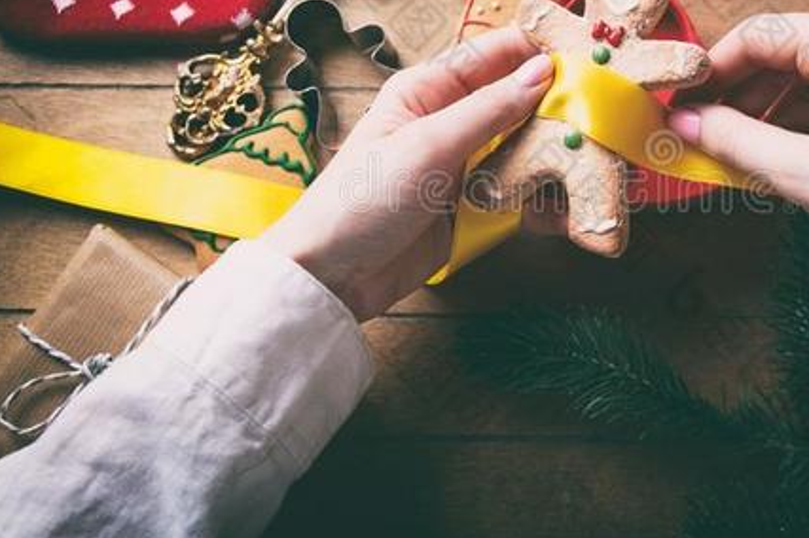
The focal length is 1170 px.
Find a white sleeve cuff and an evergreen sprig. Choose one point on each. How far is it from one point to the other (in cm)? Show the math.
White sleeve cuff: pixel (271, 345), depth ≈ 50.9 cm
Evergreen sprig: pixel (755, 438), depth ≈ 52.5 cm
Offset in the image plane ≈ 21.7 cm
Depth offset = 52.5 − 50.9 = 1.6 cm
Straight-line distance = √(offset in the image plane² + depth offset²) = √(21.7² + 1.6²) = 21.8 cm
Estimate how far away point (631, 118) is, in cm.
53.6
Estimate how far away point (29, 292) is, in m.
0.64
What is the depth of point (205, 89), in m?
0.65
